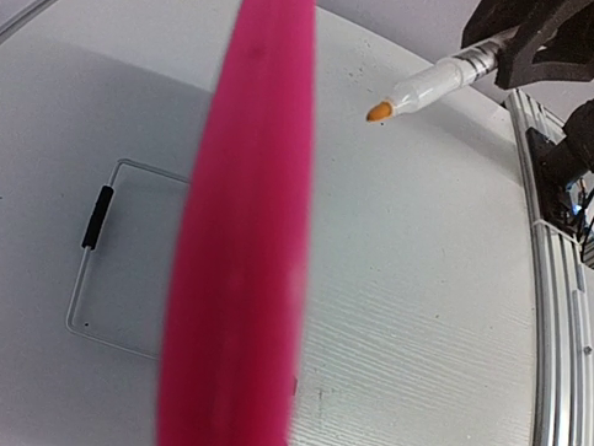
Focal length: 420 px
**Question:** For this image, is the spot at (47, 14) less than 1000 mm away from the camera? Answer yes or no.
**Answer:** Yes

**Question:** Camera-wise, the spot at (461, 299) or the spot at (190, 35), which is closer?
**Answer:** The spot at (461, 299)

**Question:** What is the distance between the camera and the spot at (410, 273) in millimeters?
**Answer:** 397 mm

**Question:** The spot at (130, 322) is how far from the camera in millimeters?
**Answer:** 282 mm

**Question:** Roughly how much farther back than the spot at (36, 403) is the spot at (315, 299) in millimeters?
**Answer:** 119 mm

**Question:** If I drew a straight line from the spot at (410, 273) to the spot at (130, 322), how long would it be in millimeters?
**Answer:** 259 mm

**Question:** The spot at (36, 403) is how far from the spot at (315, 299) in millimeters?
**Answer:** 233 mm

